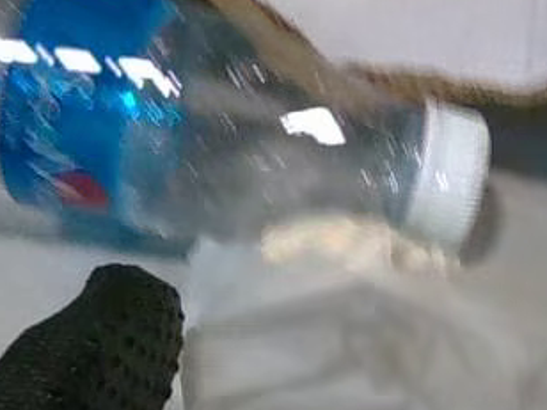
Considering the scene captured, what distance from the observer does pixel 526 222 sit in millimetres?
170

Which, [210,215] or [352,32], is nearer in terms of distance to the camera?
[210,215]

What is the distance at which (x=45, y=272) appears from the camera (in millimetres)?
164

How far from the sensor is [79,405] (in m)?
0.071

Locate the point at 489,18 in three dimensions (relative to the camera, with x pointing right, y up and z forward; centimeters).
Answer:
(5.9, 5.1, 19.3)

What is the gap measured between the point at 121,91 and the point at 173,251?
0.039 meters

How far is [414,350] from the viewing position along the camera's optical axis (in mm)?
118

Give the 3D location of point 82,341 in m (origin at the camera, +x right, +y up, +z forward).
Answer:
(-0.020, -0.014, 0.077)

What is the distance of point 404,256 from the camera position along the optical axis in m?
0.134

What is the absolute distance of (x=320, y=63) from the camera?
0.174 meters

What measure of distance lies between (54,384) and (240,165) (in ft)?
0.273

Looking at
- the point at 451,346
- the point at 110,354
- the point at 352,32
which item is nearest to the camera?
the point at 110,354

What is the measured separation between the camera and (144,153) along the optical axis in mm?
144

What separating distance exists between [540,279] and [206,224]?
75 mm

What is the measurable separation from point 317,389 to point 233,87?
6.7cm

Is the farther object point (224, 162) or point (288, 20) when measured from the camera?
point (288, 20)

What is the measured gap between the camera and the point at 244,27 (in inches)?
6.70

